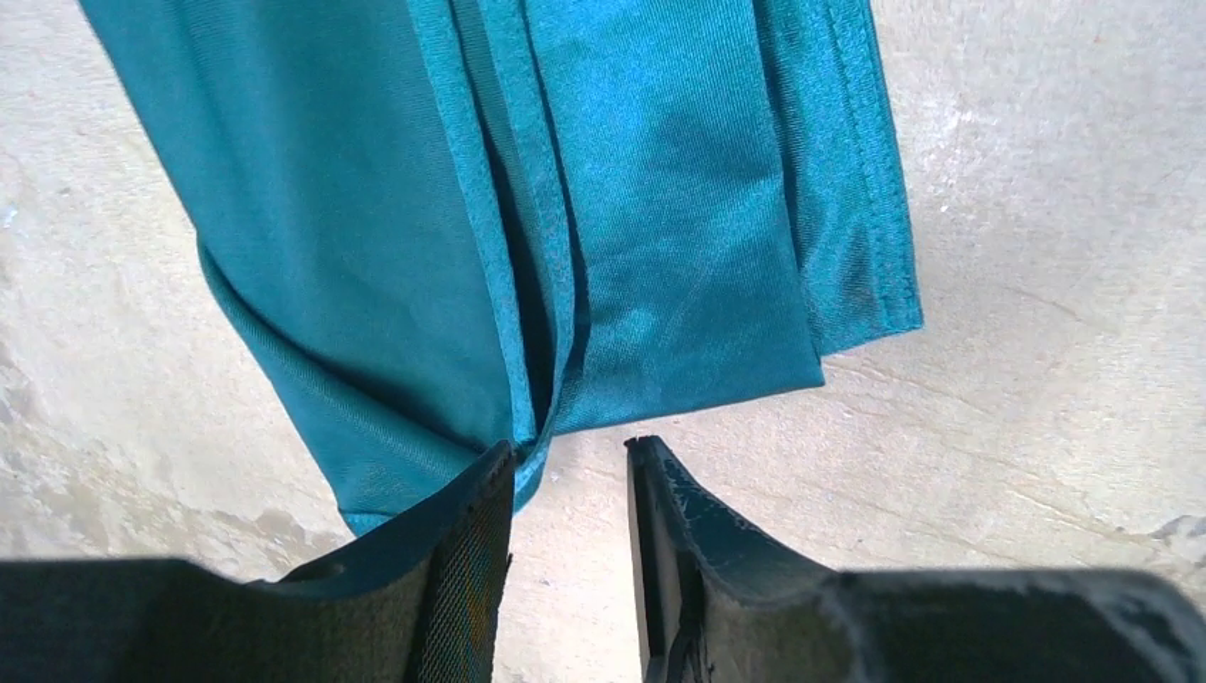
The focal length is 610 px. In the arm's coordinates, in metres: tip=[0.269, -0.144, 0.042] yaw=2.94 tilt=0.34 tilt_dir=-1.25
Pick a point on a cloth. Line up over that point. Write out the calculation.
Cloth: at (546, 205)
Where the gripper would land: (597, 396)
Offset right in the picture ≈ -0.013 m
Offset up in the picture ≈ 0.053 m
Picture right, in the arm's axes = (cos(yaw), sin(yaw)) = (cos(2.94), sin(2.94)) = (-0.980, 0.200)
Picture up, in the arm's axes = (-sin(yaw), cos(yaw)) = (-0.200, -0.980)
Move = offset right · picture right + offset up · picture up = -0.013 · (-0.980, 0.200) + 0.053 · (-0.200, -0.980) = (0.002, -0.055) m
Goal = tip + move = (0.269, -0.144) + (0.002, -0.055) = (0.271, -0.199) m
Length of the move = √(0.002² + (-0.055)²) = 0.055 m
Lined up already (within 0.02 m)? 0.055 ≥ 0.02, so no
